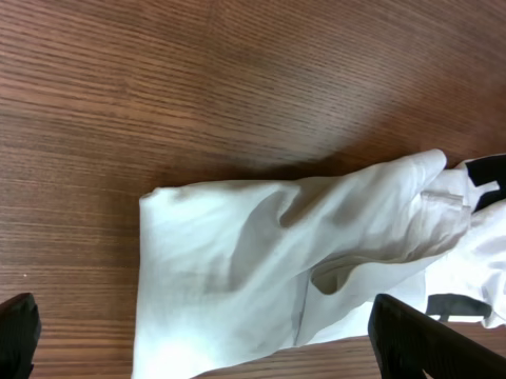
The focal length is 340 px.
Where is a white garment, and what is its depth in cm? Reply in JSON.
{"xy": [273, 256], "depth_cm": 23.0}
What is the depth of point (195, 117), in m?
0.191
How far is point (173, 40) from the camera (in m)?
0.174
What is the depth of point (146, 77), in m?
0.176
